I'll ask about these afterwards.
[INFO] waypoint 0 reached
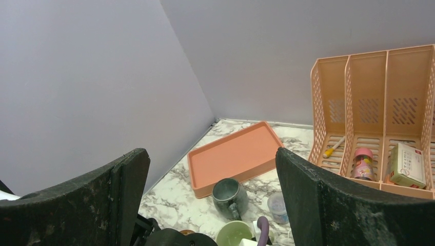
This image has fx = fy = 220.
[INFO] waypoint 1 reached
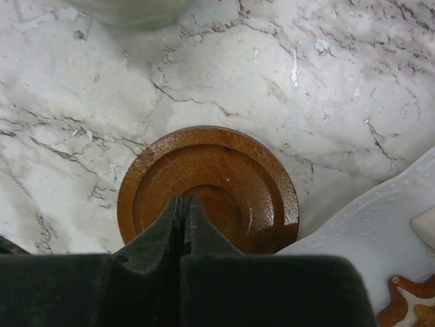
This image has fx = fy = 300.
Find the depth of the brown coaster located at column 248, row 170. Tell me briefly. 6.8 inches or so.
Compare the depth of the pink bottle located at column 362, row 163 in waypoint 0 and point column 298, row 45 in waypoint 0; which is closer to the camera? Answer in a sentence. The pink bottle located at column 362, row 163 in waypoint 0 is nearer.
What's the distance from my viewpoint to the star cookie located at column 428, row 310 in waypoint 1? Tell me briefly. 7.1 inches from the camera.
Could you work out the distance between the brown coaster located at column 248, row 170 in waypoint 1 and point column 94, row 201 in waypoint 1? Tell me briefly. About 4.0 inches apart.
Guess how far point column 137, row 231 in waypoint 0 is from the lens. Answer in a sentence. It's about 10.3 inches away.
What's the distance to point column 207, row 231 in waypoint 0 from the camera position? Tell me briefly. Roughly 24.3 inches.
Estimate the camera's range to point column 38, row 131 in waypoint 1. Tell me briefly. 7.0 inches.
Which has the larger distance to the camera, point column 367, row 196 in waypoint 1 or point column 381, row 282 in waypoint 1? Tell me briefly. Looks like point column 381, row 282 in waypoint 1.
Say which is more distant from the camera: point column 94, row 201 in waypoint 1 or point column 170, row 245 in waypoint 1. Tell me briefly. Point column 94, row 201 in waypoint 1, by depth.
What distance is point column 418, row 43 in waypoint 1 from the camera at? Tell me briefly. Looks like 6.4 inches.
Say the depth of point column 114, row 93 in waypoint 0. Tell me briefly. Somewhere near 30.7 inches.
